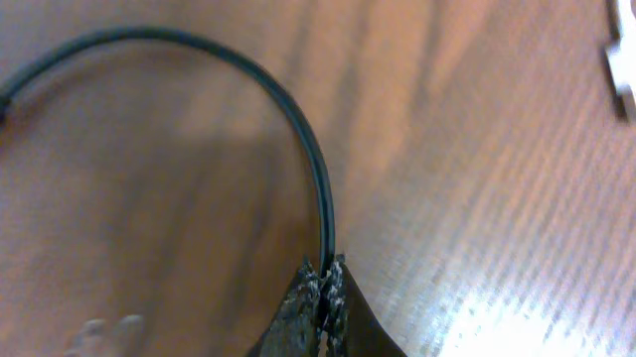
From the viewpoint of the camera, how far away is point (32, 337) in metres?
0.099

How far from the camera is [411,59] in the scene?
105 mm

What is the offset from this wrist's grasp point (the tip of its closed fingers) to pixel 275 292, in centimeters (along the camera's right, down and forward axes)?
(-1.2, 0.1, 0.5)

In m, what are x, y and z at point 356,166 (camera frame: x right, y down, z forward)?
(0.013, -0.003, 0.102)

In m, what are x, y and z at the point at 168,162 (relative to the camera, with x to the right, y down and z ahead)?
(-0.047, -0.005, 0.103)

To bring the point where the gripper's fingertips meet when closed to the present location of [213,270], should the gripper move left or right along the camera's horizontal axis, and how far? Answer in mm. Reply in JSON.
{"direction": "left", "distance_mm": 31}

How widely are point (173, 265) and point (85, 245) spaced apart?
0.029 m

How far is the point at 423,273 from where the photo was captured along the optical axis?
0.100 metres

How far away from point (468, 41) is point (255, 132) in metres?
0.076

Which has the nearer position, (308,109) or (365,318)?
(365,318)

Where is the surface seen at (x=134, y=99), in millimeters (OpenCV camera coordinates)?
(-59, -25, 105)

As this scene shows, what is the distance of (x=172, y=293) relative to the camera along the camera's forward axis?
9.9cm

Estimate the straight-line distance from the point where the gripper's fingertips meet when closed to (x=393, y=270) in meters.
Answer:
0.026

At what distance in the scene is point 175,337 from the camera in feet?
0.323

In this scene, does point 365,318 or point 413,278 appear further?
point 413,278

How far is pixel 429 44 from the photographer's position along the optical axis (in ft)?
0.346

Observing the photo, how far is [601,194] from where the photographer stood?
0.101 m

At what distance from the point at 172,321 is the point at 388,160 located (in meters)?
0.084

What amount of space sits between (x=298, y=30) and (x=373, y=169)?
5.2 centimetres

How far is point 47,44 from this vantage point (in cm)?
10.7

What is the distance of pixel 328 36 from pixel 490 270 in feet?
0.298

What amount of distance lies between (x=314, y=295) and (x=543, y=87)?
0.098m

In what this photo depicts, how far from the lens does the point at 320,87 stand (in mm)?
105
